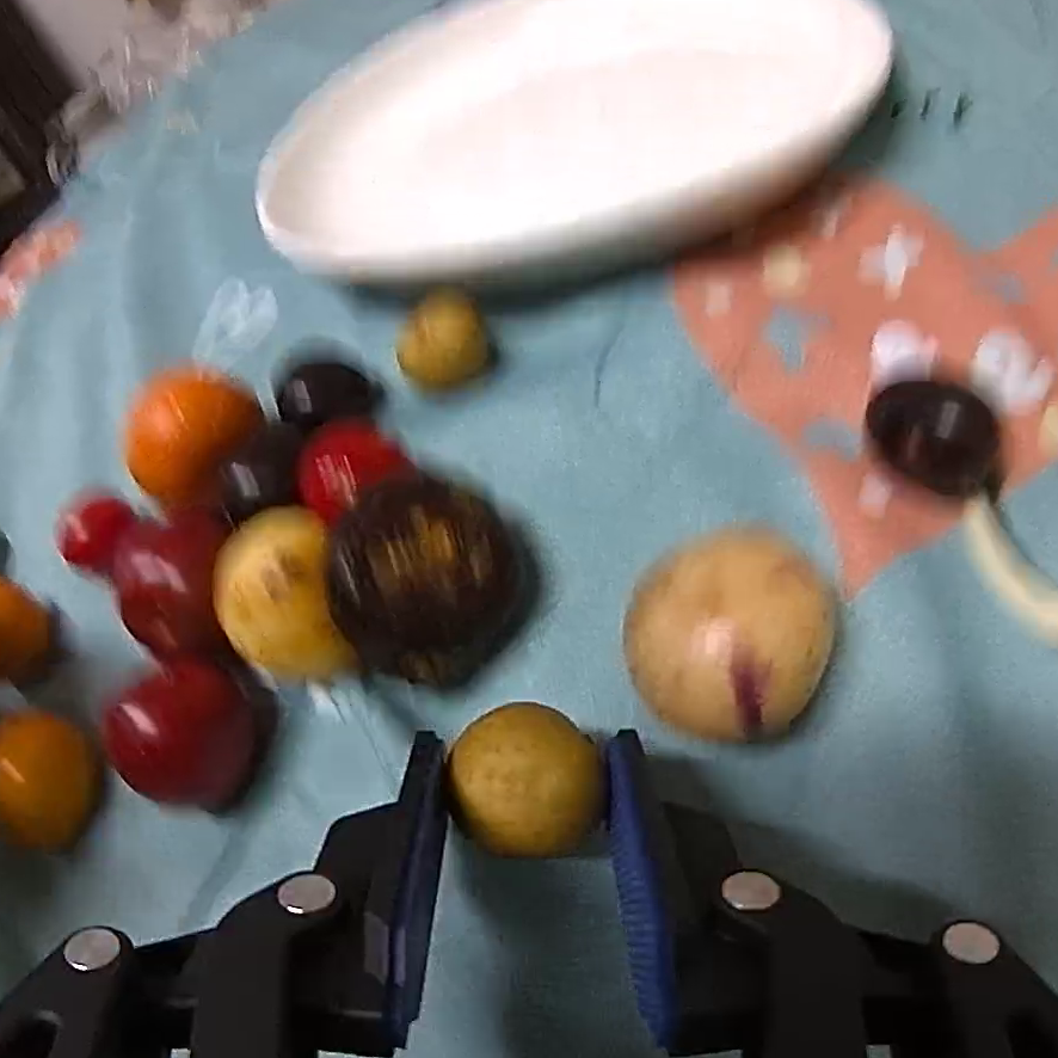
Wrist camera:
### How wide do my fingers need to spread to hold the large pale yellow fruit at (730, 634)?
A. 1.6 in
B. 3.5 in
A

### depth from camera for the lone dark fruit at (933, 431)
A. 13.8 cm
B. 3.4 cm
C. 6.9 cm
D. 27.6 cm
A

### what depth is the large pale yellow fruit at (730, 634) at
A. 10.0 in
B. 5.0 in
B

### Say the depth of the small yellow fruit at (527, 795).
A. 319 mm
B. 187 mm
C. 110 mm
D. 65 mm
C

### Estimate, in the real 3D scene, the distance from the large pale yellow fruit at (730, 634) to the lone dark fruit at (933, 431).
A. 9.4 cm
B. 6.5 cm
B

